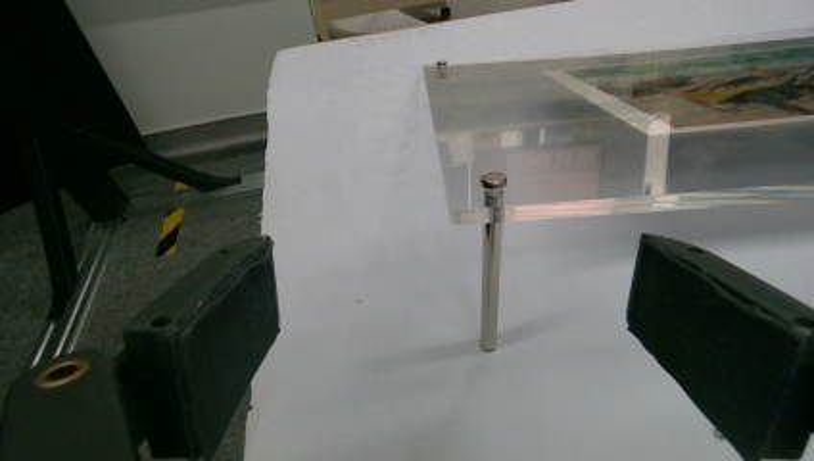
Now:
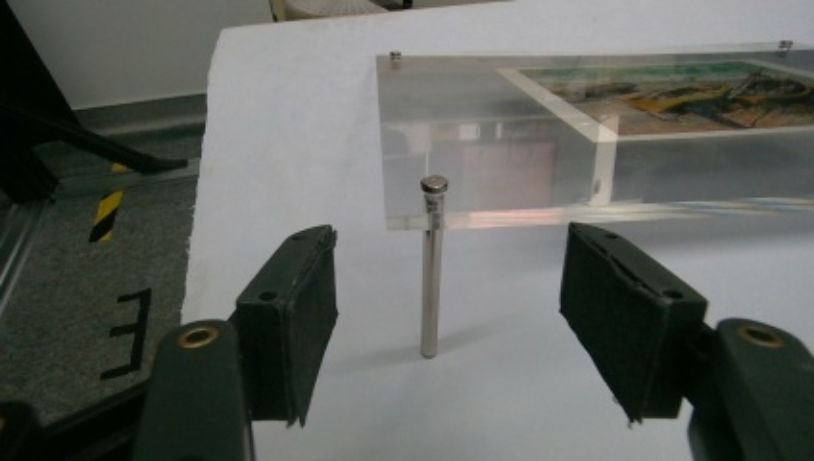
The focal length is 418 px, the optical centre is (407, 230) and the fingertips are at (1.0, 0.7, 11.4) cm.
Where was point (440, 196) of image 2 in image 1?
[499, 191]
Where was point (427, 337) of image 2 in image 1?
[486, 331]
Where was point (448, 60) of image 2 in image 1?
[492, 66]
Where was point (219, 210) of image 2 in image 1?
[285, 217]
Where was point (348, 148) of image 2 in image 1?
[400, 155]
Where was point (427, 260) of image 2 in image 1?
[486, 253]
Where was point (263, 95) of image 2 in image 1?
[319, 109]
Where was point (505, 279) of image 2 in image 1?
[562, 274]
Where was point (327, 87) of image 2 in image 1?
[377, 99]
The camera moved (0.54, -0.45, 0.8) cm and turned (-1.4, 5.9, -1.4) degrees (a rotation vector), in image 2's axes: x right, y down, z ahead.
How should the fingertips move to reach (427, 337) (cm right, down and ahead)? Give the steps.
Same point in image 1: (486, 331)
Lens distortion: small
Corrected for the turn = (486, 331) rotated by (1.4, -5.9, 1.4) degrees = (440, 320)
Shift in y = 320 - 337 = -17 px
Pixels from centre = 320 - 230 = 90 px
Depth = (focal length · move down - pixels from centre · move ahead) / shift = (418 · (-0.45) - 90 · 0.8) / (-17) = (-188.1 - 72) / (-17) = -260.1 / (-17) = 15.3 cm
Right of the camera = (x - centre x) · depth / focal length = (427 - 407) · 15.3 / 418 = 0.7 cm
Down from the camera = (y - centre y) · depth / focal length = (337 - 230) · 15.3 / 418 = 3.9 cm
From the fingertips = (right, down, depth) - fingertips = (0.7, 3.9, 15.3) - (1.0, 0.7, 11.4) = (-0.3, 3.2, 3.9) cm
Between the fingers? no
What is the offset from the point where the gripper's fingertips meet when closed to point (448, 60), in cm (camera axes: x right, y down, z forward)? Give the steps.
Same point in image 1: (492, 66)
Lens distortion: small
Corrected for the turn = (492, 66) rotated by (1.4, -5.9, 1.4) degrees = (453, 58)
Shift in x = 453 - 448 = 5 px, too small to triangulate
Depth by eye ≈ 32.0 cm
Right of the camera = (x - centre x) · depth / focal length = (448 - 407) · 32.0 / 418 = 3.1 cm
Down from the camera = (y - centre y) · depth / focal length = (60 - 230) · 32.0 / 418 = -13.0 cm
From the fingertips = (right, down, depth) - fingertips = (3.1, -13.0, 32.0) - (1.0, 0.7, 11.4) = (2.1, -13.7, 20.6) cm
Between the fingers? no
